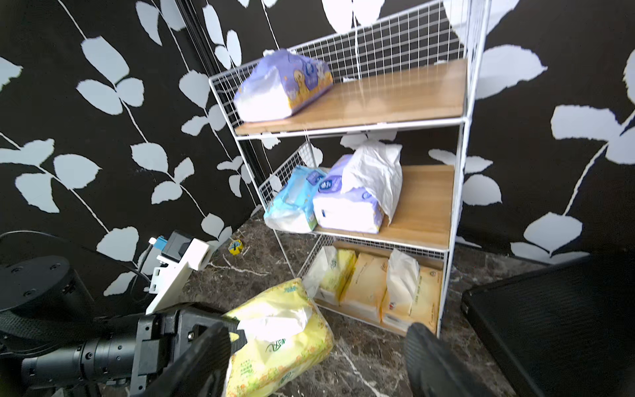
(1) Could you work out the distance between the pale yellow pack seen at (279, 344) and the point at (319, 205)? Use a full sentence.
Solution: The actual distance between the pale yellow pack seen at (279, 344) and the point at (319, 205) is close to 175 mm.
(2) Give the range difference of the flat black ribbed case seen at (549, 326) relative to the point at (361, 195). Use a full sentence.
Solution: Behind the point at (361, 195), at a greater camera distance, sits the flat black ribbed case seen at (549, 326), by 49 mm.
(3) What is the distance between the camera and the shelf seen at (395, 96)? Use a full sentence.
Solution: The distance between the camera and the shelf seen at (395, 96) comes out to 262 mm.
